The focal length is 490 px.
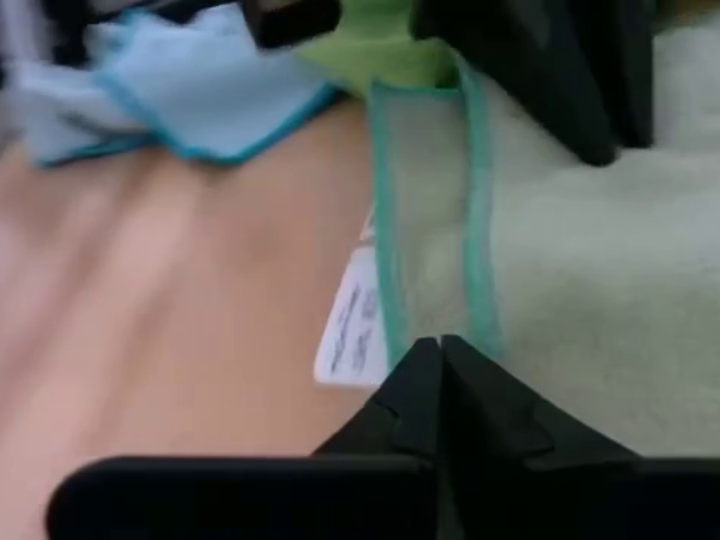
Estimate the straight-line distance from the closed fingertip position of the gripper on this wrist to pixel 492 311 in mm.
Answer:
20

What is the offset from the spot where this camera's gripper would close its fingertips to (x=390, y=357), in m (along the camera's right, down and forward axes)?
(-0.009, 0.002, 0.011)

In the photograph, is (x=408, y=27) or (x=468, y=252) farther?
(x=408, y=27)

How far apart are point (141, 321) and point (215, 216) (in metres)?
0.050

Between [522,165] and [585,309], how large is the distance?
0.058 metres

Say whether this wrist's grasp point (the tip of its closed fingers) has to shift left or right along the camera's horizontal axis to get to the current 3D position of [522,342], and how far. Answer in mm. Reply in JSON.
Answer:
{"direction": "right", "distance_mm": 20}

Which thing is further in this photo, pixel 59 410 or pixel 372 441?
pixel 59 410

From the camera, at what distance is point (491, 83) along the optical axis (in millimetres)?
171

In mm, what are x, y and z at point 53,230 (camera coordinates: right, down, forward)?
(-146, -19, 239)

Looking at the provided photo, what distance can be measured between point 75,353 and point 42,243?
0.091m

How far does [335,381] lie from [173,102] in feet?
0.623

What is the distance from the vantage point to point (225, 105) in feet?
0.791

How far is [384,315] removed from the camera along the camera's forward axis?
0.128 m

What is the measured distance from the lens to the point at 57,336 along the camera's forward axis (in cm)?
18.1

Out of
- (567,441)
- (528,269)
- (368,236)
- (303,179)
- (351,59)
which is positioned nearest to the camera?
(567,441)

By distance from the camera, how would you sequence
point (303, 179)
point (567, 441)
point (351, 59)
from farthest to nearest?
point (351, 59)
point (303, 179)
point (567, 441)

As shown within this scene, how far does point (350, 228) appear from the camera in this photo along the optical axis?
161mm

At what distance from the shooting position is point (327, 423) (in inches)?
4.59

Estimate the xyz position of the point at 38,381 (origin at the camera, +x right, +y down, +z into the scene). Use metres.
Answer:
(-0.108, 0.038, 0.168)

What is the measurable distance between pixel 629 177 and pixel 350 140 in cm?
10.6

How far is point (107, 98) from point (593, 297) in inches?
10.57

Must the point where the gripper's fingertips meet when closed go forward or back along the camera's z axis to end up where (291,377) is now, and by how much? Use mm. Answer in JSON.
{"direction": "forward", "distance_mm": 22}

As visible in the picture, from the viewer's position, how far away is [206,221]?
19.6cm

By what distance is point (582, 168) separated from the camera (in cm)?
14.0

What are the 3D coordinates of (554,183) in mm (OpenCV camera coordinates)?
(57, -25, 140)

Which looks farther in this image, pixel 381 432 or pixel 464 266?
pixel 464 266

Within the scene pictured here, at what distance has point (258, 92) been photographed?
0.238 m
